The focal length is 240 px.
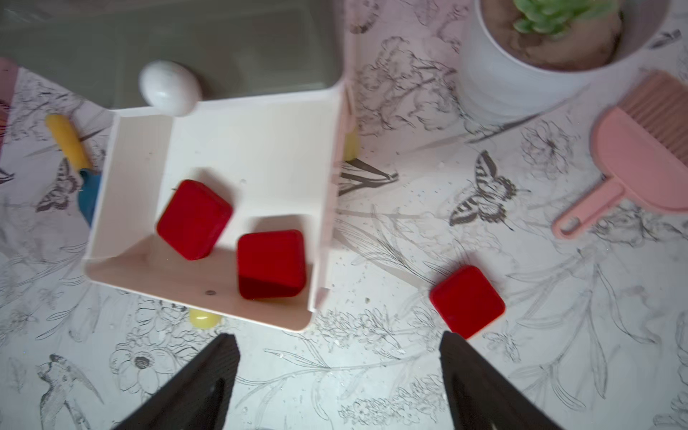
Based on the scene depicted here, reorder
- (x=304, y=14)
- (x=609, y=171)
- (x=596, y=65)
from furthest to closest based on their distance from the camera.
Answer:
(x=609, y=171) > (x=596, y=65) > (x=304, y=14)

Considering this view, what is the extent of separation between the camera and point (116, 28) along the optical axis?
124mm

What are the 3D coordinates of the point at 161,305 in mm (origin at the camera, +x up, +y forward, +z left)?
(-118, 323, 238)

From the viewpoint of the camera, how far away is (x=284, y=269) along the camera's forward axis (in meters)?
0.20

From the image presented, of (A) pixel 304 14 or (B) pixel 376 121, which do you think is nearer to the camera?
(A) pixel 304 14

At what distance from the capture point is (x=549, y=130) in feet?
0.90

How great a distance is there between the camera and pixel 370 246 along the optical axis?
0.953 feet

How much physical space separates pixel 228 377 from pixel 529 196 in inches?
12.60

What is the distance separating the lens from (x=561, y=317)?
0.25 metres

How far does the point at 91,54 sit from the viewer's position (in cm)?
13.9

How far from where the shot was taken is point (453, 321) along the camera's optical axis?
0.24m

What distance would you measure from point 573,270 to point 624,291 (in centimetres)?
4.9

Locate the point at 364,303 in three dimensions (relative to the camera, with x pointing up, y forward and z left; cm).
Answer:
(-10.2, 28.4, -3.0)

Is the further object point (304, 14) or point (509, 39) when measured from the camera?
point (509, 39)

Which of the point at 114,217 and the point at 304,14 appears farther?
the point at 114,217

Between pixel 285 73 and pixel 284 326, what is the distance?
0.16 metres

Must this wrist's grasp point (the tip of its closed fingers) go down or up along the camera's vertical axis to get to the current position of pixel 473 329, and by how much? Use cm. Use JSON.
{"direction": "down", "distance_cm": 6.1}

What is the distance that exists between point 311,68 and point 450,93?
0.22 metres

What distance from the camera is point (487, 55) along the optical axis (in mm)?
193

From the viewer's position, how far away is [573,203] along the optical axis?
262 mm

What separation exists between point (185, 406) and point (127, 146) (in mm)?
232

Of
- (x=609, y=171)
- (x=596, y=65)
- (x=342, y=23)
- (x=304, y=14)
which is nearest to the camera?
(x=304, y=14)

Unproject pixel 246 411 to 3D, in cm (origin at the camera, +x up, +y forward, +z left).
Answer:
(-22.5, 28.9, 11.1)

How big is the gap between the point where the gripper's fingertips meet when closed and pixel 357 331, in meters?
0.20

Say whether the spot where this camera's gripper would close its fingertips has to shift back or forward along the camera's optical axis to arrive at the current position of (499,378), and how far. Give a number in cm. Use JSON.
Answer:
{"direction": "back", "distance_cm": 2.5}

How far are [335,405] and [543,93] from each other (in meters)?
0.35

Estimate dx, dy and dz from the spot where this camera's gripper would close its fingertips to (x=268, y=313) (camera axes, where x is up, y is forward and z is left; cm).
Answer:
(-2.3, 9.1, 5.5)
